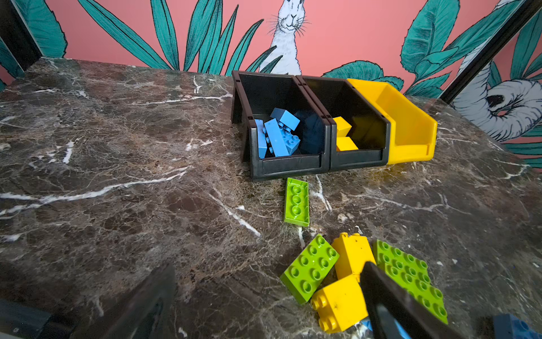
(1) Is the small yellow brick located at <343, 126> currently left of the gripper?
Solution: No.
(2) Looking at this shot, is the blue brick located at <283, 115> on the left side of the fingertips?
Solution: No.
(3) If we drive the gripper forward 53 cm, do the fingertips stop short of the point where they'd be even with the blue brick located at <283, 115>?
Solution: No.
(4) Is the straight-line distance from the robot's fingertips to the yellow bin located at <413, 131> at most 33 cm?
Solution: No.
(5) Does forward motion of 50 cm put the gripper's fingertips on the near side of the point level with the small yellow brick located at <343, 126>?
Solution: No.
